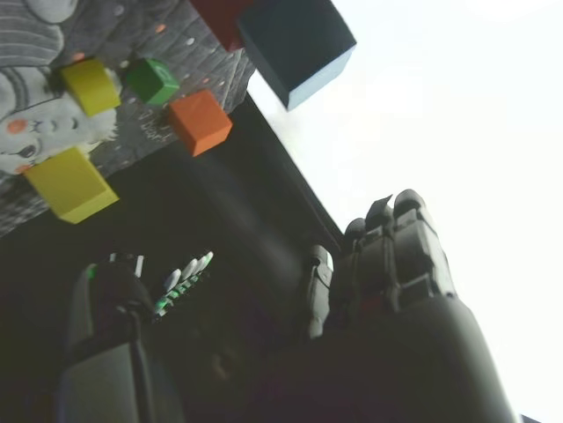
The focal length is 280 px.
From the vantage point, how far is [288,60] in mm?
187
